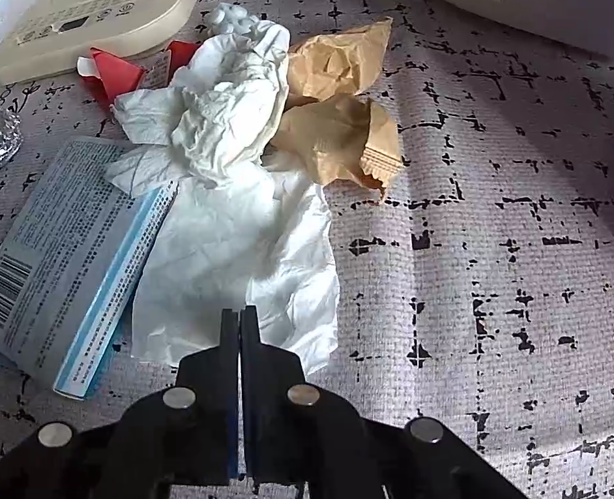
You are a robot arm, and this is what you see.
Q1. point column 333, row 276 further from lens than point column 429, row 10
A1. No.

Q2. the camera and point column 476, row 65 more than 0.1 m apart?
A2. Yes.

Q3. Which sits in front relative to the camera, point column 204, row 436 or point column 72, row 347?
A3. Point column 204, row 436.

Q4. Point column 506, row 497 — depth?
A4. 0.055 m.

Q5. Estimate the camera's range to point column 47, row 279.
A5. 0.127 m.

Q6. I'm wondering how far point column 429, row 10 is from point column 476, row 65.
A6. 0.061 m.

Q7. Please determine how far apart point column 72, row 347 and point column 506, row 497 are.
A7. 0.131 m.

